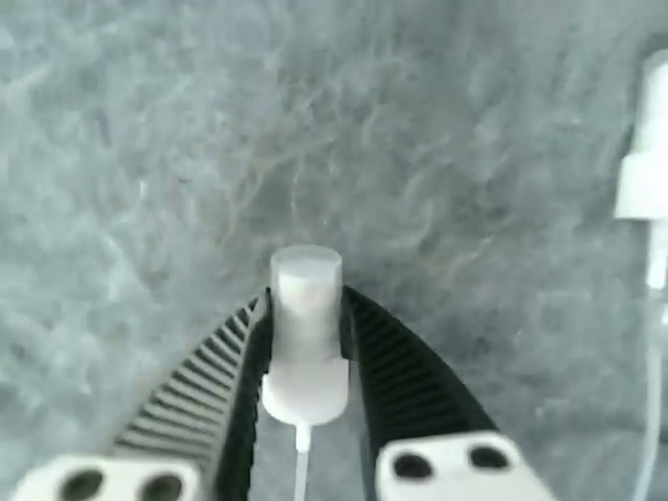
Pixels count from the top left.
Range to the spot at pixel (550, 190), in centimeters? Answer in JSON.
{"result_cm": 12.1}

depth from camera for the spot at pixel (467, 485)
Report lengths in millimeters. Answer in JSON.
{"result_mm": 69}

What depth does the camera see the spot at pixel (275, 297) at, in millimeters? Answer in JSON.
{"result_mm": 120}

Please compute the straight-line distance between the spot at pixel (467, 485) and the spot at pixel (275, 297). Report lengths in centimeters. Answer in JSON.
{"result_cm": 6.5}

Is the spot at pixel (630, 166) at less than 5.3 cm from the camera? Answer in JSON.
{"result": false}

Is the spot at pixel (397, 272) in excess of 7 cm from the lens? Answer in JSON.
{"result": true}

